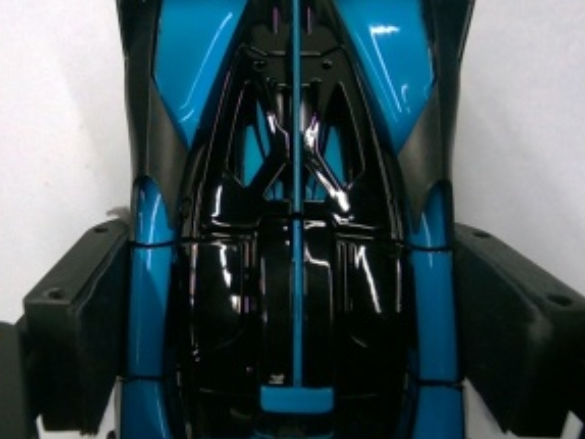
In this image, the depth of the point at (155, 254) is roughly 8 centimetres.
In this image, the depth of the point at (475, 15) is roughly 13 centimetres.
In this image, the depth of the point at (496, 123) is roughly 13 centimetres.
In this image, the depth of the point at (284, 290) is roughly 8 centimetres.
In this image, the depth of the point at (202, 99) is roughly 8 centimetres.
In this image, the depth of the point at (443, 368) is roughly 8 centimetres.
